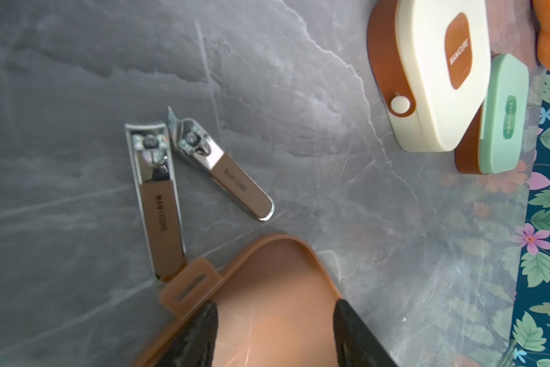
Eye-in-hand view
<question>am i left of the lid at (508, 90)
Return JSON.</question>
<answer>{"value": true}</answer>
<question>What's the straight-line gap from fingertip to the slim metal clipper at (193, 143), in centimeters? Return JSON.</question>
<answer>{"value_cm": 7.5}</answer>
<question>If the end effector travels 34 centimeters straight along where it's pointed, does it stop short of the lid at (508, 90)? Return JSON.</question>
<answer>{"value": false}</answer>
